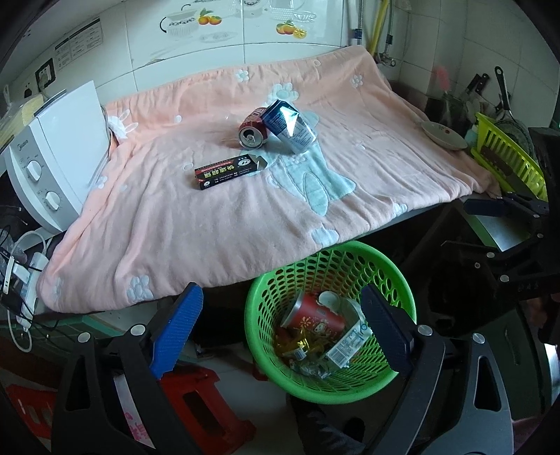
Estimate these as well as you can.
Operator: Of point x=305, y=316 and point x=386, y=393, which one is farther from the camera?
Robot: point x=386, y=393
Operator: I'd like the distance from the camera to point x=161, y=119.
Robot: 0.491 m
Operator: checking depth order, point x=287, y=53 or point x=224, y=47 nearer the camera?
Robot: point x=224, y=47
Operator: Give me the direct distance from point x=230, y=63 to point x=386, y=393.
Robot: 1.370 m
Operator: If you measured straight from point x=161, y=119 to point x=287, y=53 with a ruler, what would you get?
Robot: 0.427 m
Operator: Find the distance between point x=305, y=316 and point x=224, y=47.
Robot: 0.703 m
Operator: Compute the depth of point x=347, y=51 in camera coordinates.
Robot: 0.506 m
Operator: Please tell me the depth of point x=230, y=63 as seen from the camera.
Robot: 0.480 m
